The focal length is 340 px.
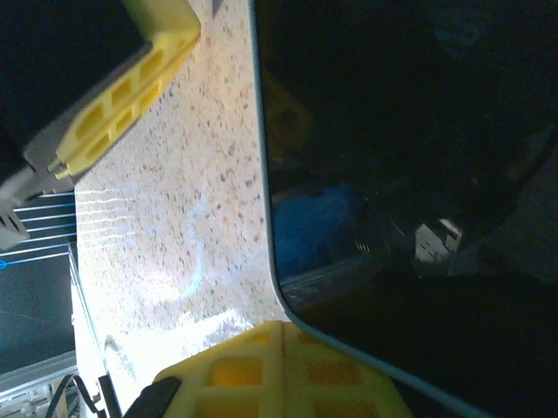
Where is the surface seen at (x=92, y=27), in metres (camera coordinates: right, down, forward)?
(-0.040, -0.040, 0.073)

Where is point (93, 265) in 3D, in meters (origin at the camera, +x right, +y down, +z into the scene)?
(-0.199, 0.056, 0.363)

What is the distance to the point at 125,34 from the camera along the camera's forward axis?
0.08 meters

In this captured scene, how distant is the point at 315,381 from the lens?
6.5 cm

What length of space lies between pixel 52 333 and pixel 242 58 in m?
0.69

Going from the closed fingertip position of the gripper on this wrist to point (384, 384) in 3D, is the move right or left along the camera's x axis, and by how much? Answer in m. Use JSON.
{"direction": "right", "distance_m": 0.017}

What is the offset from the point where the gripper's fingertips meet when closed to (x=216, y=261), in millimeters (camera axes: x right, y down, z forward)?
(-26, -16, 40)

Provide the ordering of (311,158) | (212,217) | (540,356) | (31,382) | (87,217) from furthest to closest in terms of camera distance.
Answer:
(31,382) → (87,217) → (212,217) → (311,158) → (540,356)

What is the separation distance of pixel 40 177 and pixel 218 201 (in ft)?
0.19

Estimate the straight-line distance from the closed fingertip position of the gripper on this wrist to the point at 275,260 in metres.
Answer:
0.02

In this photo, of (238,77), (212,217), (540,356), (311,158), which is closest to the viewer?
(540,356)

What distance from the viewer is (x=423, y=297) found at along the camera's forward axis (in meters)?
0.06

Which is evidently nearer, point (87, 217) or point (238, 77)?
point (238, 77)

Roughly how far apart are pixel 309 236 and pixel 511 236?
44mm

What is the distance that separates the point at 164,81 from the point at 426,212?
9.0cm

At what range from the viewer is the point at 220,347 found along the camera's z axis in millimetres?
75

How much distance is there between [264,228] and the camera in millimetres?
104

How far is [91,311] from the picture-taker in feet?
1.41

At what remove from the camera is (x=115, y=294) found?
0.967 feet

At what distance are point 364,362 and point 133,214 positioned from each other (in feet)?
0.61

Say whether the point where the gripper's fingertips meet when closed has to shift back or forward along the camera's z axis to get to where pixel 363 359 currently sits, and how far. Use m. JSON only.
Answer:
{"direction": "back", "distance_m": 0.024}

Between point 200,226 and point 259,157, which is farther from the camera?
point 200,226

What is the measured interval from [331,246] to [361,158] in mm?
22

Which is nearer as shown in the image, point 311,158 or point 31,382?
point 311,158

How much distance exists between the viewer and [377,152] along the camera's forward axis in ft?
0.22

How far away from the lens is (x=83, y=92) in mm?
69

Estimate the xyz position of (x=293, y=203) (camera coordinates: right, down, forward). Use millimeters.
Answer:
(3, -2, 90)
